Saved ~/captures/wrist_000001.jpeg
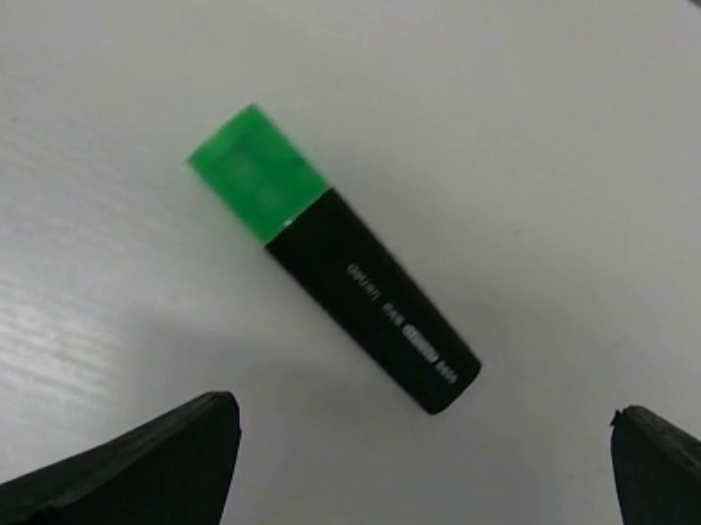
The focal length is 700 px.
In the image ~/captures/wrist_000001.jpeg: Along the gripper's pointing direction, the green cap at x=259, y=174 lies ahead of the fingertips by 7.7 centimetres.
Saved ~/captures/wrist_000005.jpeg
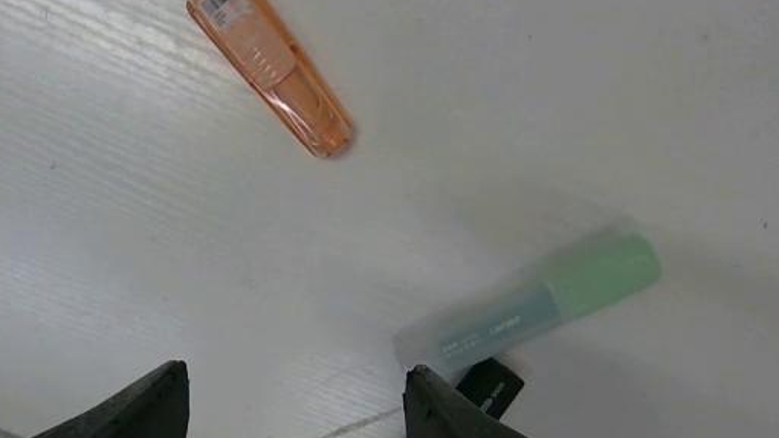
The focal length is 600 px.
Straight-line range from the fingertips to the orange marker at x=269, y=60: 14.6 centimetres.
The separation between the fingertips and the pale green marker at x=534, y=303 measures 15.2 centimetres.
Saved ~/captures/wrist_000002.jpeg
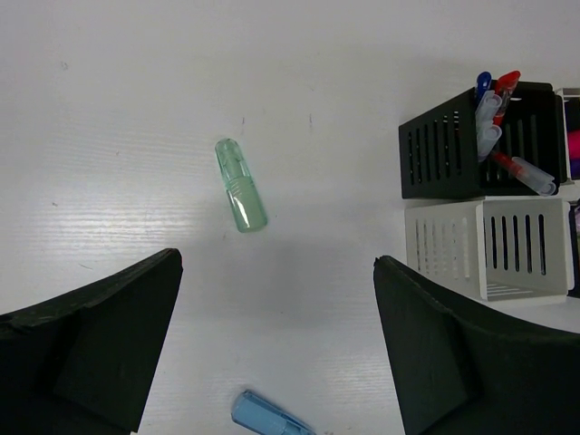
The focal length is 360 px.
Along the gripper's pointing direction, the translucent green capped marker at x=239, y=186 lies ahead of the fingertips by 13.9 centimetres.
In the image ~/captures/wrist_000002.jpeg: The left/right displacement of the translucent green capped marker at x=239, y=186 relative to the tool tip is 3.9 centimetres left.
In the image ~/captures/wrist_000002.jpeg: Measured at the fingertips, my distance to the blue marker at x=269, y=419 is 22.8 centimetres.
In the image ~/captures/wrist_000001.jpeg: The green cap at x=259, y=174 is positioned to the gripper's left.
